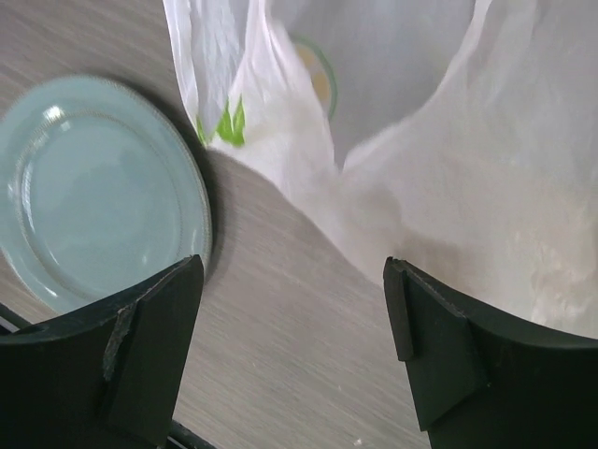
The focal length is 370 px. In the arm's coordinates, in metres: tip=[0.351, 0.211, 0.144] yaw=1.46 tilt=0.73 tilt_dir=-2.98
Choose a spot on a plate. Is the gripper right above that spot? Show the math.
Plate: pixel (105, 205)
Where the gripper would land: (338, 217)
Offset right in the picture ≈ -0.201 m
Offset up in the picture ≈ 0.004 m
Picture right, in the arm's axes = (cos(yaw), sin(yaw)) = (cos(1.46), sin(1.46)) = (0.111, 0.994)
Picture up, in the arm's axes = (-sin(yaw), cos(yaw)) = (-0.994, 0.111)
Move = offset right × picture right + offset up × picture up = -0.201 × (0.111, 0.994) + 0.004 × (-0.994, 0.111) = (-0.026, -0.199) m
New position = tip + move = (0.351, 0.211) + (-0.026, -0.199) = (0.325, 0.012) m
Distance to move = √((-0.026)² + (-0.199)²) = 0.201 m
Lined up (within 0.02 m)? 0.201 ≥ 0.02, so no
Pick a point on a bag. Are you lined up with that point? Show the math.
Bag: pixel (458, 170)
Where the gripper would land: (338, 217)
Offset right in the picture ≈ 0.061 m
Offset up in the picture ≈ 0.040 m
Picture right, in the arm's axes = (cos(yaw), sin(yaw)) = (cos(1.46), sin(1.46)) = (0.111, 0.994)
Picture up, in the arm's axes = (-sin(yaw), cos(yaw)) = (-0.994, 0.111)
Move = offset right × picture right + offset up × picture up = 0.061 × (0.111, 0.994) + 0.040 × (-0.994, 0.111) = (-0.033, 0.065) m
New position = tip + move = (0.351, 0.211) + (-0.033, 0.065) = (0.318, 0.276) m
Distance to move = √((-0.033)² + 0.065²) = 0.073 m
Lined up (within 0.02 m)? 0.073 ≥ 0.02, so no
